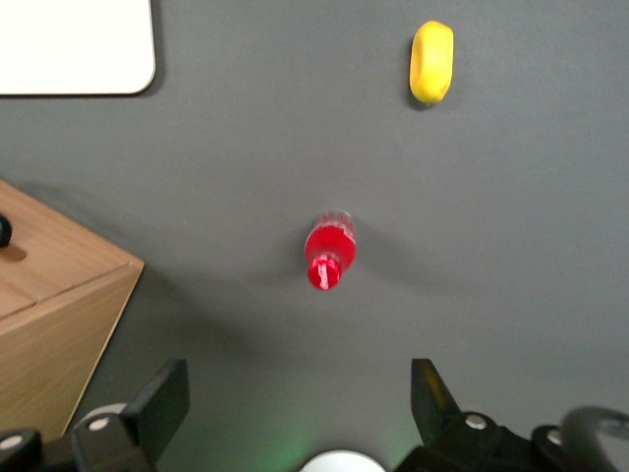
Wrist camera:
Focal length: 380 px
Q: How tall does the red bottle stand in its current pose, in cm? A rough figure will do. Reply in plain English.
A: I'd say 19 centimetres.
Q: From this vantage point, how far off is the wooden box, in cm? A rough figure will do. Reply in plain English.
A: The wooden box sits about 38 centimetres away.
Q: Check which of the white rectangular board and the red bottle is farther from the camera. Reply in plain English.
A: The white rectangular board is more distant.
